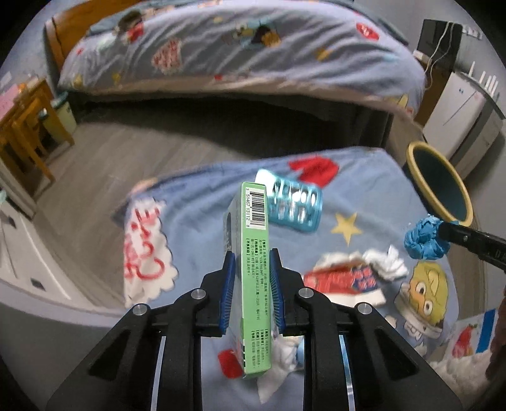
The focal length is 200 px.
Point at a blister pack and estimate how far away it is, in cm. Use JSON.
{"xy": [297, 203], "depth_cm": 25.7}
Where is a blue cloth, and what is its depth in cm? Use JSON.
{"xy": [205, 203], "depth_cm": 25.6}
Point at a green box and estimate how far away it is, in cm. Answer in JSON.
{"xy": [255, 253], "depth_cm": 11.3}
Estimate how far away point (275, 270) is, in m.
0.097
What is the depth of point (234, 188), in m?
0.270
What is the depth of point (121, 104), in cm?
87.4
